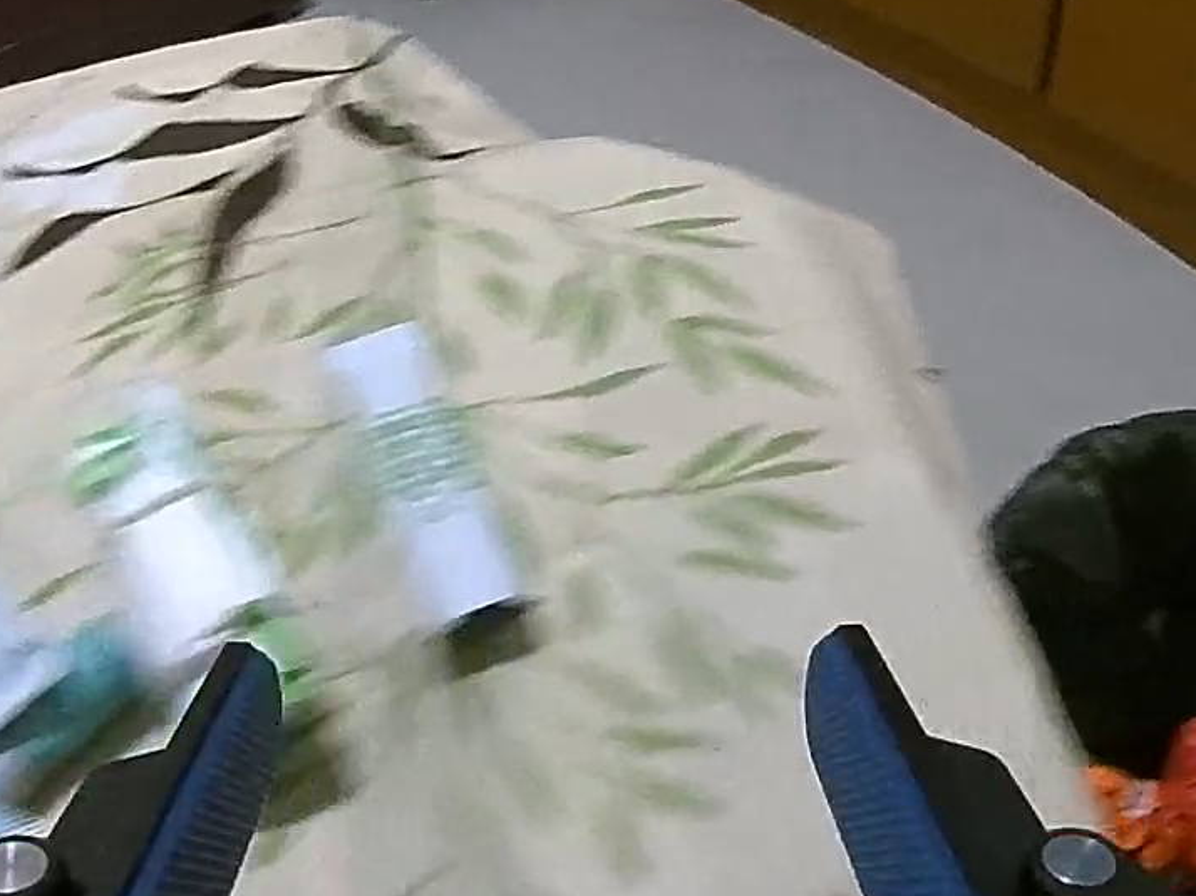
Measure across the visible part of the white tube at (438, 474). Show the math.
Physical size ≈ 2.0 cm
Edge pixels: (381, 496), (477, 460)
Size in the image = sqrt((477 - 381)^2 + (496 - 460)^2) = 103 px
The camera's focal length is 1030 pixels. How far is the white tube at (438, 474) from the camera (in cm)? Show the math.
Distance from the camera = focal length * physical size / size in the image = 1030 * 2.0 / 103 = 20.0 cm
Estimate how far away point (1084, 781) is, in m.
0.16
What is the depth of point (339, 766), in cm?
16.7
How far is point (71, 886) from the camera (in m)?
0.07
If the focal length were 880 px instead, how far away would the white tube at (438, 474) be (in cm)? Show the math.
Distance from the camera = focal length * physical size / size in the image = 880 * 2.0 / 103 = 17.1 cm
